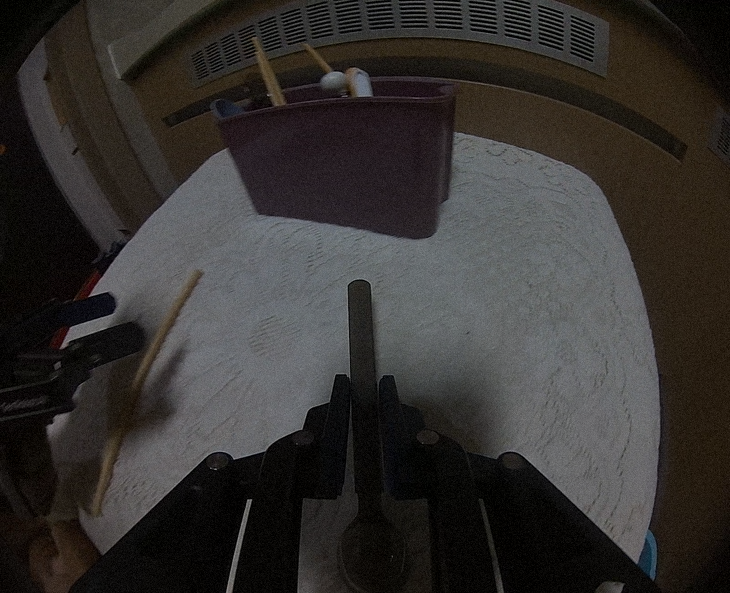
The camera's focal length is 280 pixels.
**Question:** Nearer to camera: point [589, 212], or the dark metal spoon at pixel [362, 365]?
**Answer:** the dark metal spoon at pixel [362, 365]

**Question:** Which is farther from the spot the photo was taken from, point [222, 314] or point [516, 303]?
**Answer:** point [222, 314]

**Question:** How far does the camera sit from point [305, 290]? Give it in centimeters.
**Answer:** roughly 18.0 centimeters

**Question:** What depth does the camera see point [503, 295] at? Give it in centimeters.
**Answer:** roughly 15.7 centimeters

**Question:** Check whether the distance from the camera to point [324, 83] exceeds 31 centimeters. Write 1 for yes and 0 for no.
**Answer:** 0

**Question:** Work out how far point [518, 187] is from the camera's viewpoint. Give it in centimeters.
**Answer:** roughly 22.0 centimeters

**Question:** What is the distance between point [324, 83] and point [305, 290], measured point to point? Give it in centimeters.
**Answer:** roughly 15.9 centimeters

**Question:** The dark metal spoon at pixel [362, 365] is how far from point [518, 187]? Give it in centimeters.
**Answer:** roughly 22.4 centimeters

